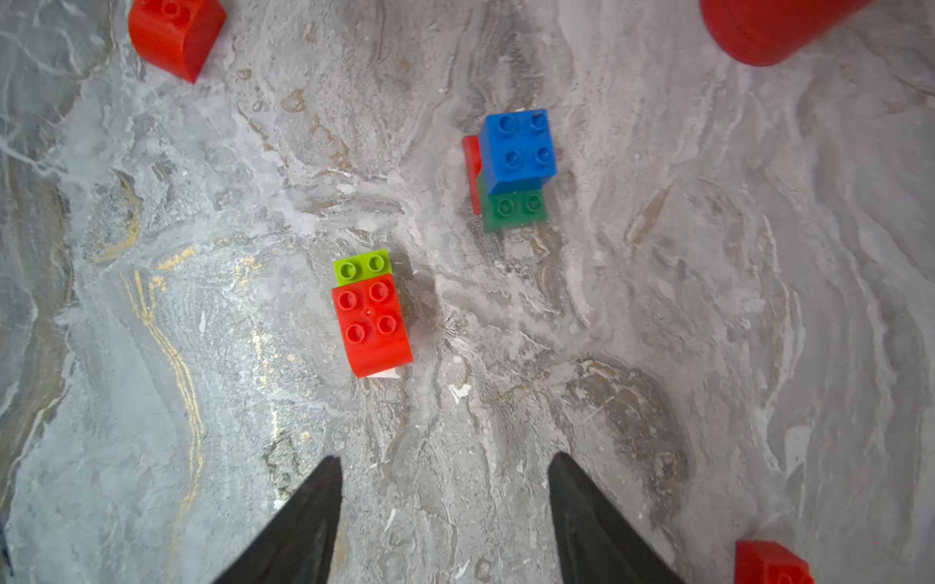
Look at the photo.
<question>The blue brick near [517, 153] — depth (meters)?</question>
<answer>0.159</answer>
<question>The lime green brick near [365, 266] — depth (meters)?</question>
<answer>0.184</answer>
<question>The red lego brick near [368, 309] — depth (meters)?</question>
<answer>0.169</answer>
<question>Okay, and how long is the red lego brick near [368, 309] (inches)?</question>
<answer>1.8</answer>
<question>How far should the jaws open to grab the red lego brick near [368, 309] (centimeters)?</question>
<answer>3.1</answer>
